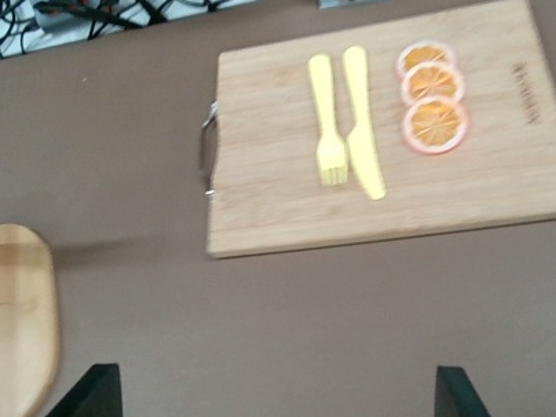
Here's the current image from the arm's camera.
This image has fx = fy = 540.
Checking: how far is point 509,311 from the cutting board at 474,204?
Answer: 9.2 cm
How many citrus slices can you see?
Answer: Three
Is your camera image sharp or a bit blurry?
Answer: A bit blurry
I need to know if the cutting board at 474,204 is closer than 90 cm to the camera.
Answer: yep
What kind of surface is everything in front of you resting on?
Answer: A plain, flat, grey-brown surface like a tabletop.
